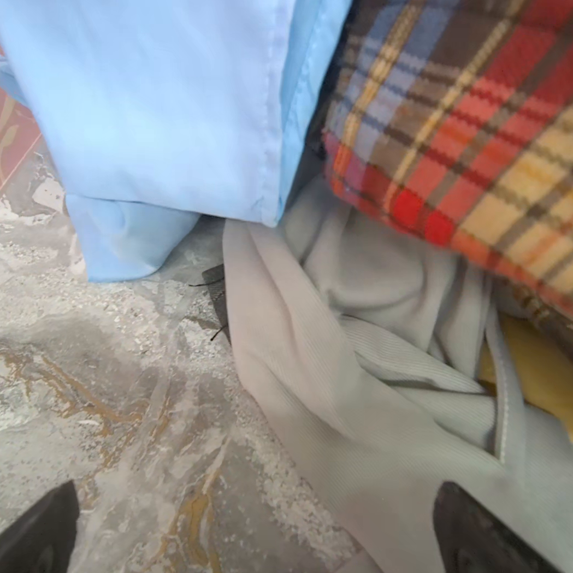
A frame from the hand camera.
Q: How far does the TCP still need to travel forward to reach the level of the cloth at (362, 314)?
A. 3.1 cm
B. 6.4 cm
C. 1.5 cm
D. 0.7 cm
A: B
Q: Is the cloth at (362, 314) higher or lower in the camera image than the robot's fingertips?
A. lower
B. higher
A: B
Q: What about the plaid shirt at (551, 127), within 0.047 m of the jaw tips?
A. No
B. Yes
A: A
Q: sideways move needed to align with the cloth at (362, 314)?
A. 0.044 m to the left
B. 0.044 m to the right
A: B
